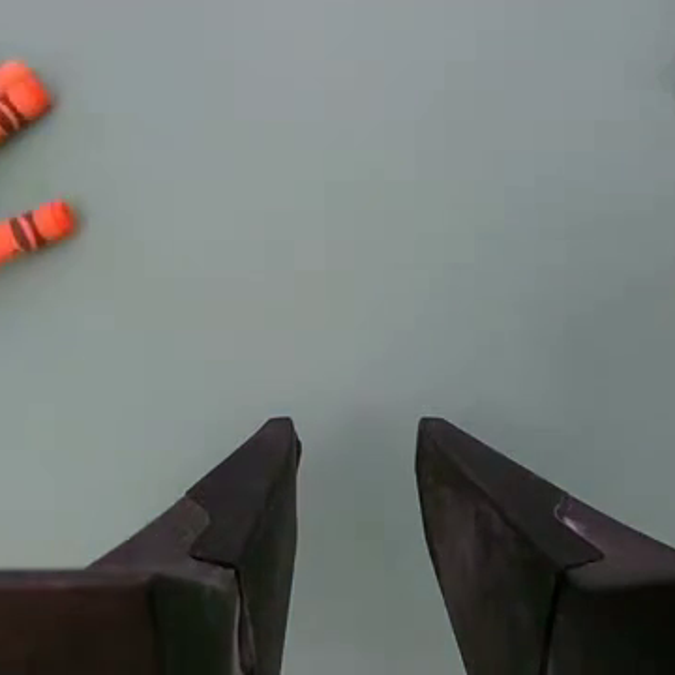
Input: Which way should the camera pan to bring the orange crayon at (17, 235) to the middle of the frame: right or left?
Output: left
Input: Is the orange crayon closer to the image's right edge than to its left edge?
Output: no
